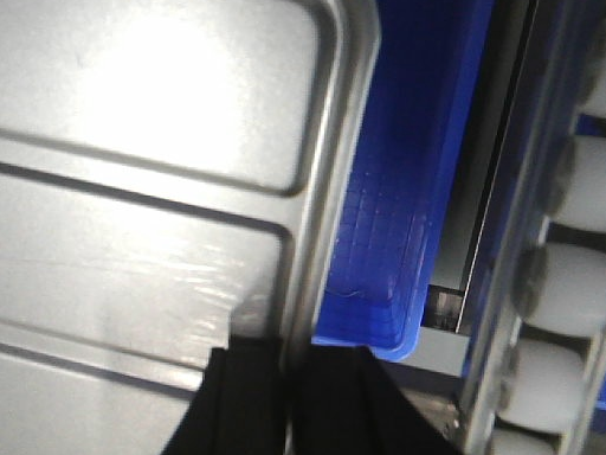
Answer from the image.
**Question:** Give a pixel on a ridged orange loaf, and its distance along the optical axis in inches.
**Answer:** Can't see any ridged orange loaf

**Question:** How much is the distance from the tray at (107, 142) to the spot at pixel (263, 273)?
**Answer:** 1.6 inches

